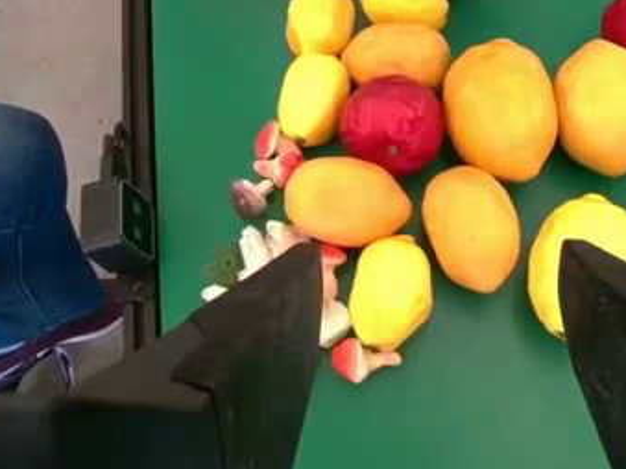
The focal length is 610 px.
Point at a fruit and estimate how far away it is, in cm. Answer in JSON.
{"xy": [468, 207], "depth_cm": 36.5}
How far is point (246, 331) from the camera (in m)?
0.071
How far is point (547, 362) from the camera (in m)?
0.373
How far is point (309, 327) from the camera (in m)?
0.092
